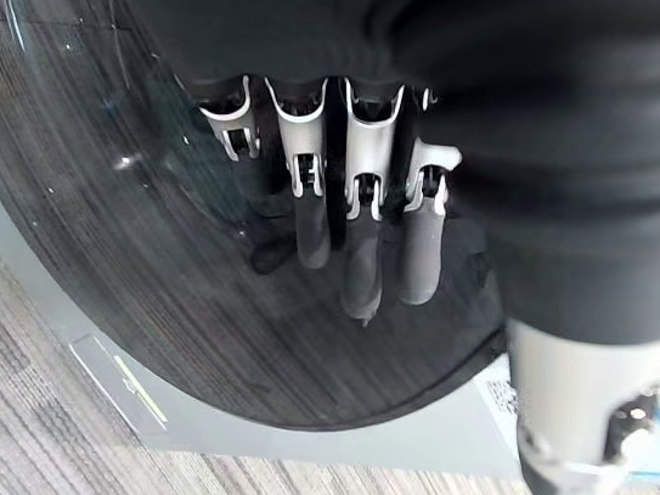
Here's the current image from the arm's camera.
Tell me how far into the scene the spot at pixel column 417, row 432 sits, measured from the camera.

8.9in

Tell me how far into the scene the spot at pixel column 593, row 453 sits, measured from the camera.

2.7in

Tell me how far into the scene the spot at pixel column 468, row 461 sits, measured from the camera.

8.8in

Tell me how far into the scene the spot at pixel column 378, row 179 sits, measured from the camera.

4.3in

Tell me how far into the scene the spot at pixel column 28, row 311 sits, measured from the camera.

19.3in

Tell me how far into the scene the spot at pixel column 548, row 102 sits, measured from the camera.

1.9in

